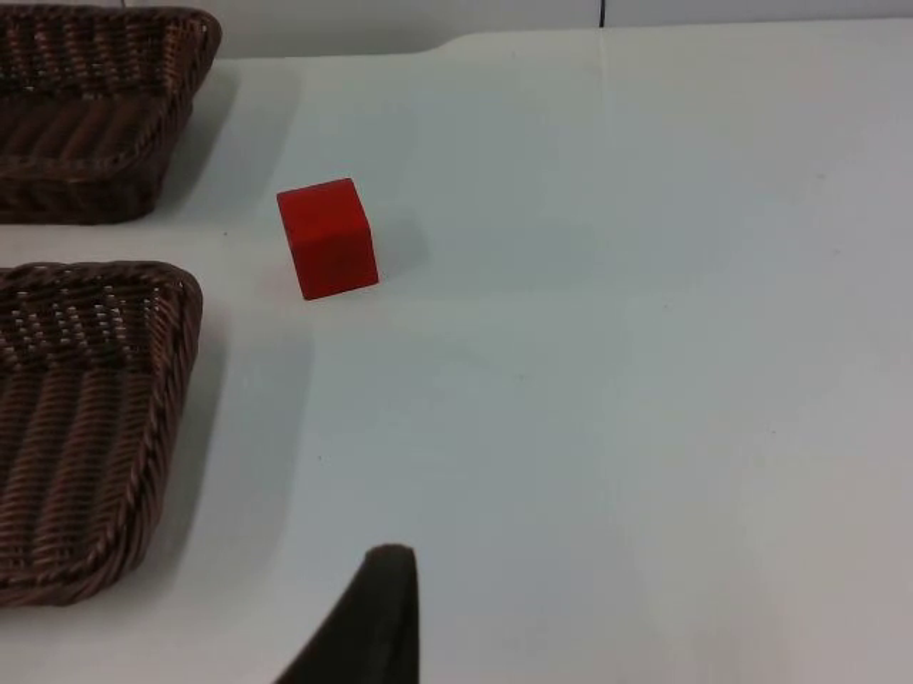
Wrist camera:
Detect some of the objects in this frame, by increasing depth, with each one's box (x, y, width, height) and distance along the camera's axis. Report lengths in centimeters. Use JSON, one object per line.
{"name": "brown wicker basket", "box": [0, 262, 203, 344], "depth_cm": 49.9}
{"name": "red cube", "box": [277, 178, 102, 121], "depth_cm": 51.6}
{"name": "brown wicker basket", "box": [0, 6, 221, 218], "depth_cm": 66.7}

